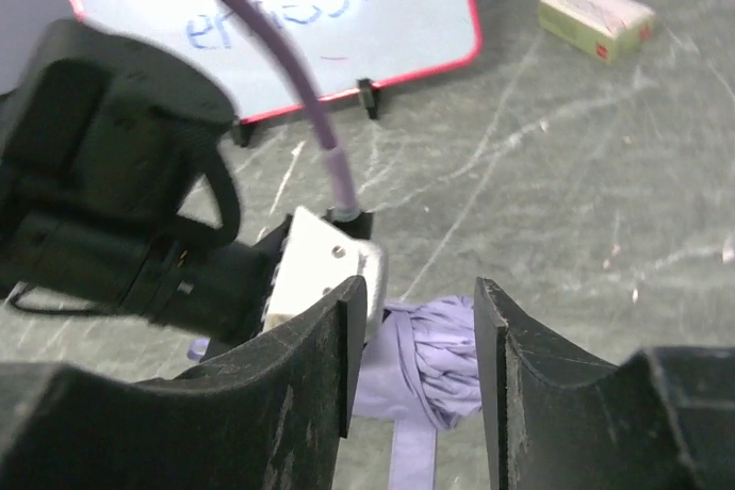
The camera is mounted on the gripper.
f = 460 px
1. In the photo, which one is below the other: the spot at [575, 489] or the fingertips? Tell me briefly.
The spot at [575, 489] appears below the fingertips in the photo.
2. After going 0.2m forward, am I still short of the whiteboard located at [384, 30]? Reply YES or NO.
YES
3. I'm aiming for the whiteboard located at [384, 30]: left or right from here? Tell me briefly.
Relative to my fingers, the whiteboard located at [384, 30] is on my left.
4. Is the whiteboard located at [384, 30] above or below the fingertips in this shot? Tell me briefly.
The whiteboard located at [384, 30] appears above the fingertips in the shot.
